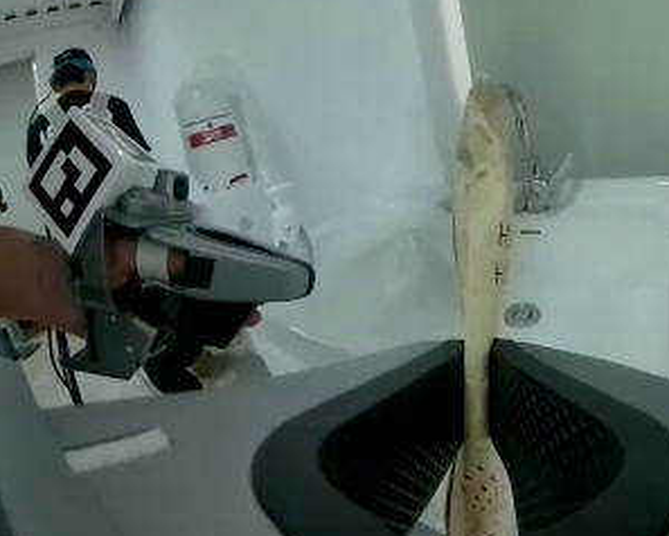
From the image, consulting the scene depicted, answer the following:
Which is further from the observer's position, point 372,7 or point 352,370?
point 372,7

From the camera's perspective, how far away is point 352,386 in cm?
9.1

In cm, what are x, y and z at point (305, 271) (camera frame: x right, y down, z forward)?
(-1.8, 0.2, 23.2)

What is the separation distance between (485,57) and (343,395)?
2.868ft

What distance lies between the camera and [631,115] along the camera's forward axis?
466 millimetres

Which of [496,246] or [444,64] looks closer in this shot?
[496,246]

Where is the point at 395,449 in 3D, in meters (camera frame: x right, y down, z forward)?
(0.012, 0.046, 0.086)

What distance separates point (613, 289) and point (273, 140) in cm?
127.4

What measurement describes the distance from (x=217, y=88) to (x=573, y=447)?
5.410 ft

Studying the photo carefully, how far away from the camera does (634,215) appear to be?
1.395 ft

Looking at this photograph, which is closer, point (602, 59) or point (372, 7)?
point (602, 59)

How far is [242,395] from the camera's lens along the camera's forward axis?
9.0 centimetres

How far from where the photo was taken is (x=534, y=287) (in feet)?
1.877

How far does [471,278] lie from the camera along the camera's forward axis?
101 mm

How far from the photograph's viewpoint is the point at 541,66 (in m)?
0.574

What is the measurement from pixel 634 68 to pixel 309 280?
73.1 centimetres

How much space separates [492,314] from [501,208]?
0.111 ft

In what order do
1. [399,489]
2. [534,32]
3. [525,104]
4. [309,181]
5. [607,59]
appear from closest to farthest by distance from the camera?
[399,489] → [607,59] → [534,32] → [525,104] → [309,181]

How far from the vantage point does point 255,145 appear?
1499mm

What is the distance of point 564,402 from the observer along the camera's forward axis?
0.068 meters

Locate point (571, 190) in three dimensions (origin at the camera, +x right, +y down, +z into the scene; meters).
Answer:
(0.447, -0.137, 0.537)

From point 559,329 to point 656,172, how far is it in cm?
42.9

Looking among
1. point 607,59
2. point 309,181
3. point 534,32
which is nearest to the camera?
point 607,59
